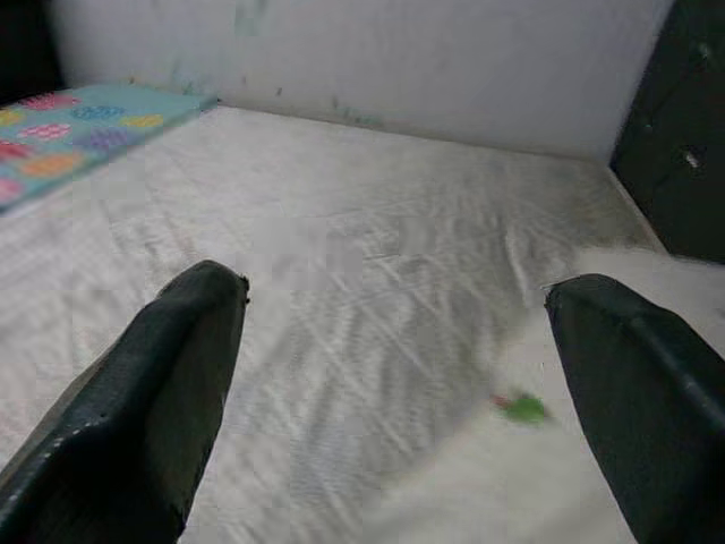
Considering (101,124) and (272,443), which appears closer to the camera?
(272,443)

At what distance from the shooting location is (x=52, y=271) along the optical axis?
27.30 inches

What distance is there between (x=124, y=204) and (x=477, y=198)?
0.725 metres

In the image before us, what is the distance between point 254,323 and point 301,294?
9.2 cm

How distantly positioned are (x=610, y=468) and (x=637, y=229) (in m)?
1.041

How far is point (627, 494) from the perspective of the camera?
7.6 centimetres

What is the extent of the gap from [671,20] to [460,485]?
3.792 ft

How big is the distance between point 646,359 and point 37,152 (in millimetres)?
1251

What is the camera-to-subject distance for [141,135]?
3.748 ft

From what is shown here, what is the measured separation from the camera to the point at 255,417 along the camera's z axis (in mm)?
517

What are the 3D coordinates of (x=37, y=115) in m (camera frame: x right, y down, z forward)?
(-0.845, -0.398, 1.196)

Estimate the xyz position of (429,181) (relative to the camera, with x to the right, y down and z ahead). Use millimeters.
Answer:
(153, -202, 1081)

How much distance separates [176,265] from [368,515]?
0.494 meters

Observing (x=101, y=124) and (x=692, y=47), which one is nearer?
(x=692, y=47)

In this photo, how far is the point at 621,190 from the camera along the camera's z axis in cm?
111.6

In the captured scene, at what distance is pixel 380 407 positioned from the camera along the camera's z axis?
54.5cm

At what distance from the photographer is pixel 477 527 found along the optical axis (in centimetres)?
35.0

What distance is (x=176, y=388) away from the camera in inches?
2.57

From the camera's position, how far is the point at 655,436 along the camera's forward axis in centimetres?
6.9

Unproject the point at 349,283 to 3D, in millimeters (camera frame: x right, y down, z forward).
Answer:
(-23, 25, 737)

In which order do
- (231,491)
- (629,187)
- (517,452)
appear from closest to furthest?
(517,452)
(231,491)
(629,187)

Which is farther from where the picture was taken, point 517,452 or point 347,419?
point 347,419

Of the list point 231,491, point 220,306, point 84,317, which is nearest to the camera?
point 220,306
